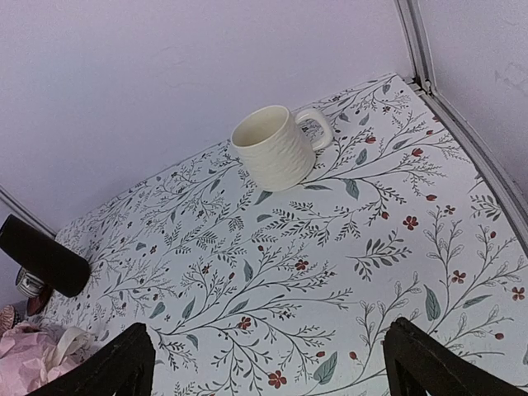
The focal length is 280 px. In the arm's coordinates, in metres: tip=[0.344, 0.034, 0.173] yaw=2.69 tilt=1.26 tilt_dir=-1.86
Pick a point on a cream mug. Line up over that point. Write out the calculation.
Cream mug: pixel (275, 152)
Going straight down, the gripper lands at: (357, 378)
Error right in the image ≈ -0.035 m
Error up in the image ≈ 0.253 m
Image right, in the arm's axes = (cos(yaw), sin(yaw)) = (cos(2.69), sin(2.69)) = (-0.900, 0.436)
Image up, in the arm's axes = (-sin(yaw), cos(yaw)) = (-0.436, -0.900)
Move = error right × image right + error up × image up = -0.035 × (-0.900, 0.436) + 0.253 × (-0.436, -0.900) = (-0.079, -0.243) m
Target = tip + move = (0.344, 0.034) + (-0.079, -0.243) = (0.265, -0.209) m
Length of the move = √((-0.079)² + (-0.243)²) = 0.256 m
Lined up before the move (within 0.02 m)? 0.256 ≥ 0.02, so no
